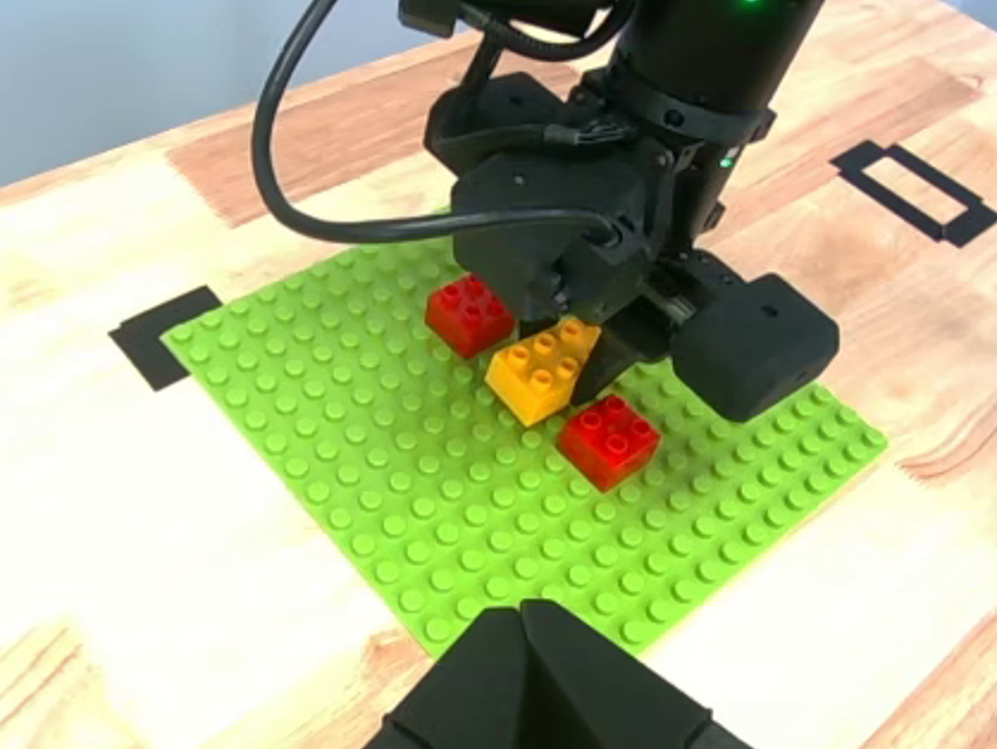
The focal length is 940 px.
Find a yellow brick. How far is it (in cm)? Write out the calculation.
Pixel: (535, 375)
Endpoints: (534, 337), (567, 403)
Apparent size = √((567 − 534)² + (403 − 337)²) = 74 px
Physical size ≈ 3.4 cm
Distance = focal length × physical size / apparent size = 940 × 3.4 / 74 = 43.2 cm
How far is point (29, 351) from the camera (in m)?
0.43
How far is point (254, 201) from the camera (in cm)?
51.6
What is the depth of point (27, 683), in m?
0.34
